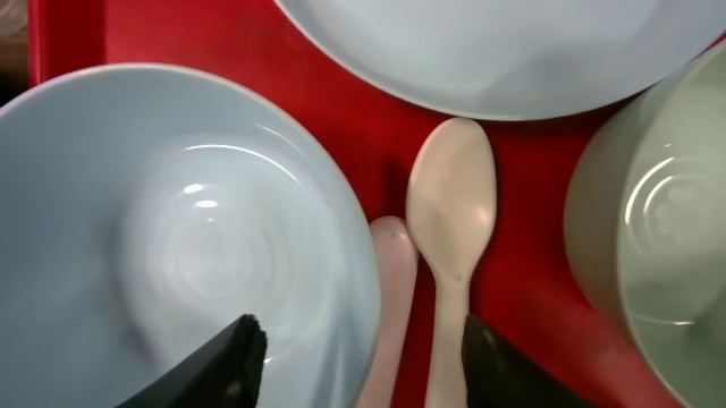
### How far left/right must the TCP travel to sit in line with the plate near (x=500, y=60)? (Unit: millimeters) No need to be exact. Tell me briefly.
About 52 mm to the right.

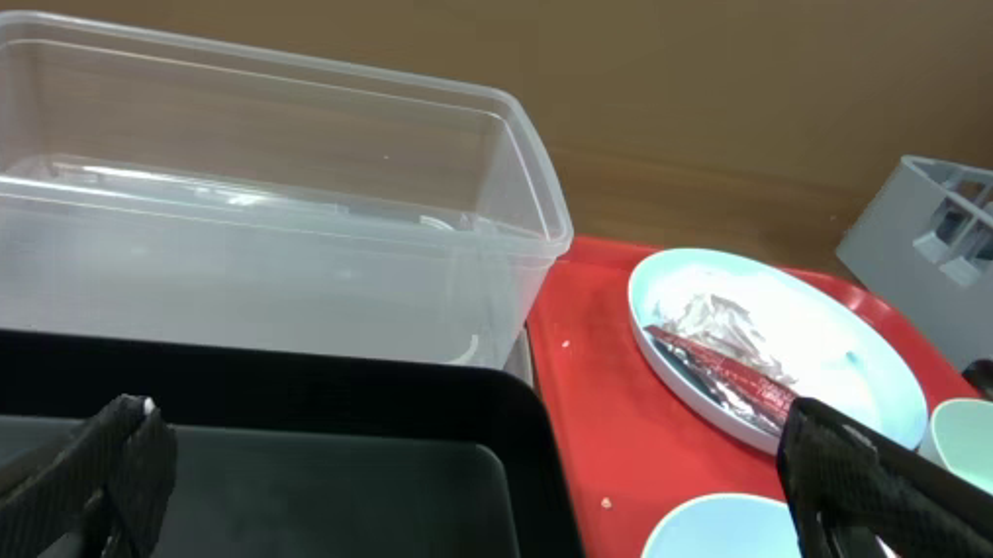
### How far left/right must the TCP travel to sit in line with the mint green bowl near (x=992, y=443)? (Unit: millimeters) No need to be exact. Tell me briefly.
About 284 mm to the right.

